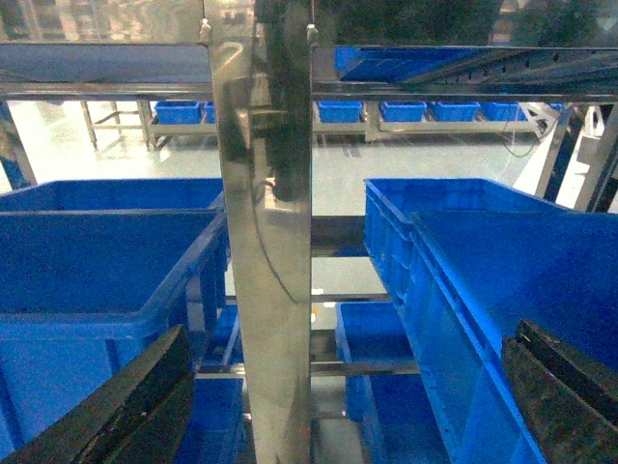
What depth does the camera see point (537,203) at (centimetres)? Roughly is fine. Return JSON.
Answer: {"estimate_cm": 78}
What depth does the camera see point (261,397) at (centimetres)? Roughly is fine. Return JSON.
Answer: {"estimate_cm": 23}
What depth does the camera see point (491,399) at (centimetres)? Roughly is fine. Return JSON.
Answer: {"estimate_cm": 30}
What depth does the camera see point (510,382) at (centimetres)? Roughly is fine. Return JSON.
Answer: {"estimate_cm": 10}
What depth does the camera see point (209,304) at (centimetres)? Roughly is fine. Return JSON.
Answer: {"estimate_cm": 52}
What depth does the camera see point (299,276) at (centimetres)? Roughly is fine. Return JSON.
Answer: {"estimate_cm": 19}
